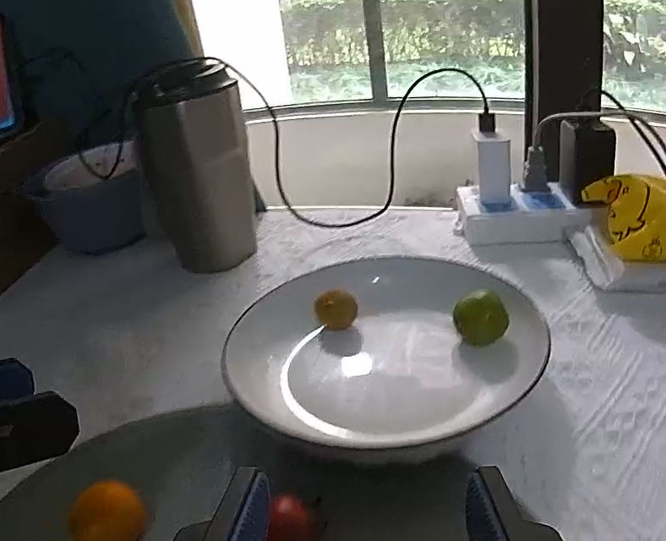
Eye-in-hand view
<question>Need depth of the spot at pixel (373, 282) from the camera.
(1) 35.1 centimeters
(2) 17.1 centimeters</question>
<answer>(1) 35.1 centimeters</answer>
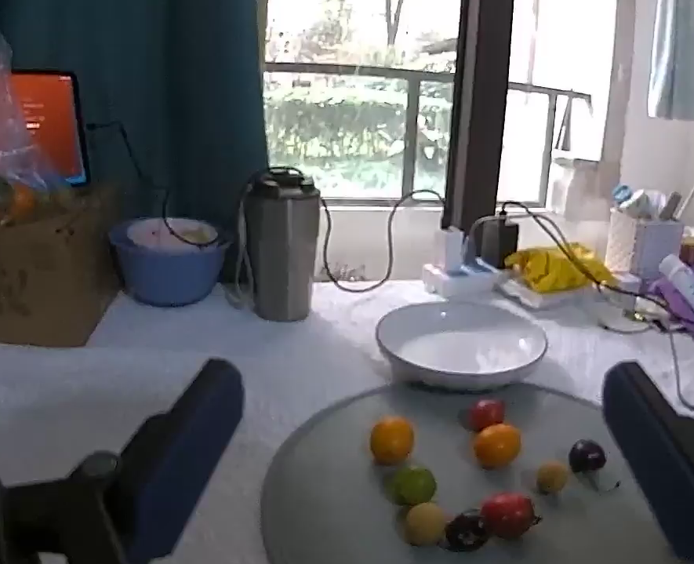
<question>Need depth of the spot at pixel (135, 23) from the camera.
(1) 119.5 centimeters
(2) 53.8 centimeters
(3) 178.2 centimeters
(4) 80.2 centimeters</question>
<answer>(2) 53.8 centimeters</answer>
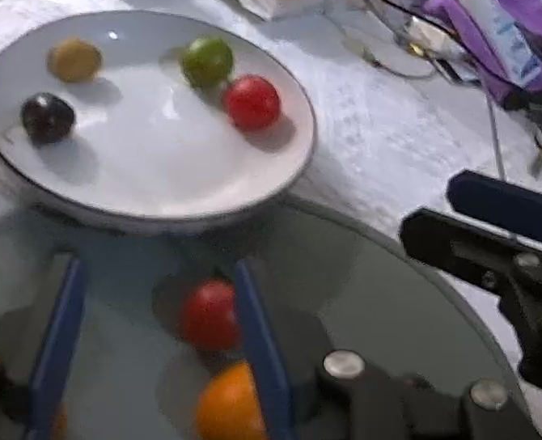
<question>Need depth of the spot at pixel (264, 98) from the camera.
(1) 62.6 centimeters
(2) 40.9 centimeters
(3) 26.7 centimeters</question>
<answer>(3) 26.7 centimeters</answer>
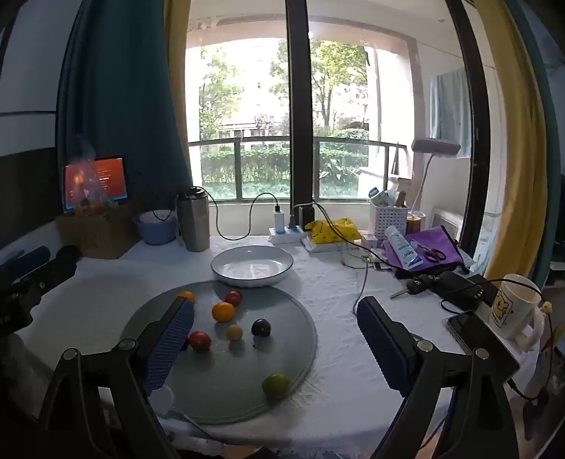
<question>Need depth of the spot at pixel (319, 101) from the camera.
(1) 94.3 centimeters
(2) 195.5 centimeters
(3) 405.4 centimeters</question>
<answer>(2) 195.5 centimeters</answer>
